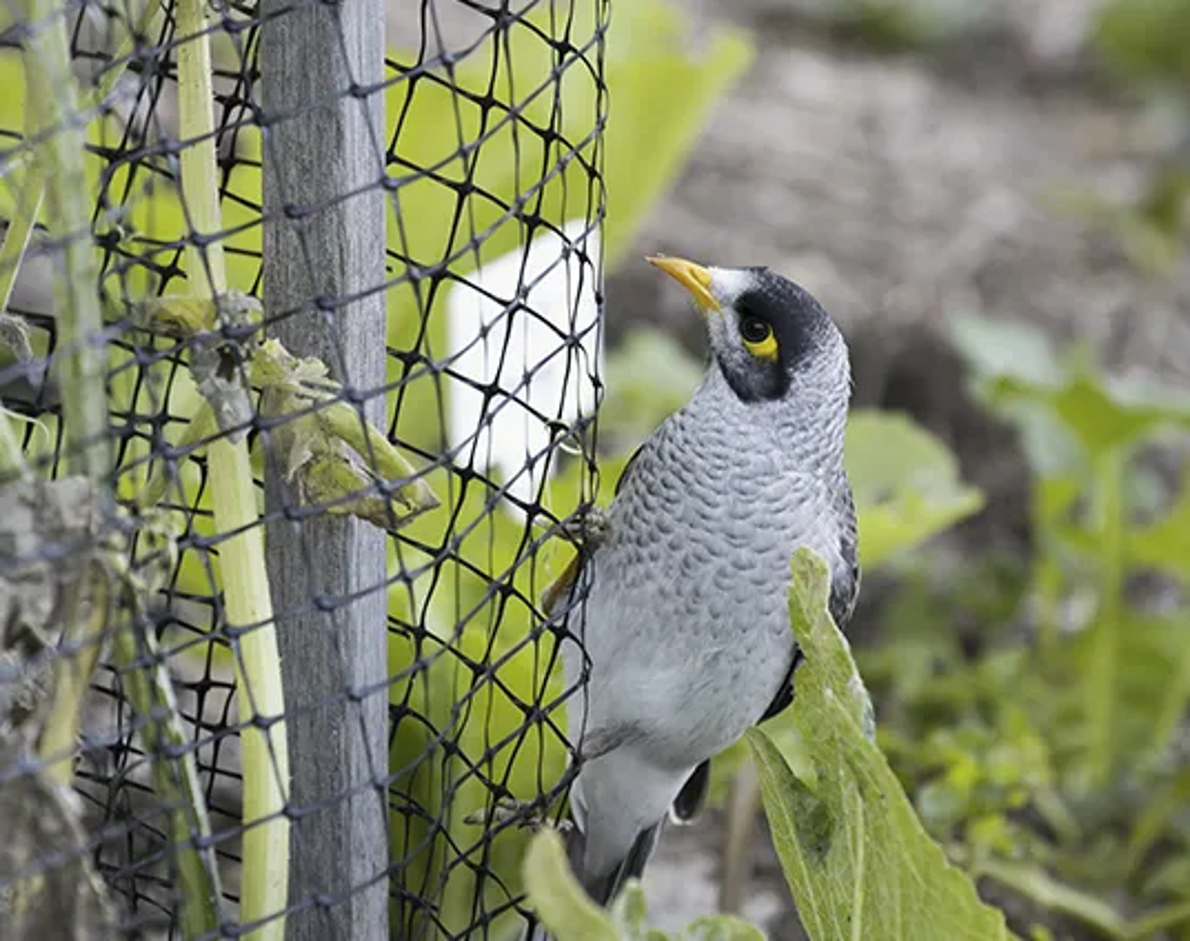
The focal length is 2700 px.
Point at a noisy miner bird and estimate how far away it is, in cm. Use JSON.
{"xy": [707, 569], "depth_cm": 77.6}
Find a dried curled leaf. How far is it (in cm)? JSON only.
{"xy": [334, 444], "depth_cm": 64.6}
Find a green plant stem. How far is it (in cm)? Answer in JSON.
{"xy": [254, 689], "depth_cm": 64.1}
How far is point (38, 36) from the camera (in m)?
0.591
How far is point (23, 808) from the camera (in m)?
0.581
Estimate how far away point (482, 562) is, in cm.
86.0
